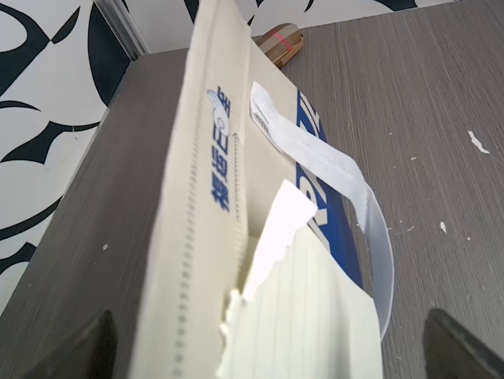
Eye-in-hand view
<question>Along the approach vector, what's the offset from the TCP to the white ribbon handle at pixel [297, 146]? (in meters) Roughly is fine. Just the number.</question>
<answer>0.08</answer>
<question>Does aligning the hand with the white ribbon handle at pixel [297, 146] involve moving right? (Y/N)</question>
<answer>Y.</answer>
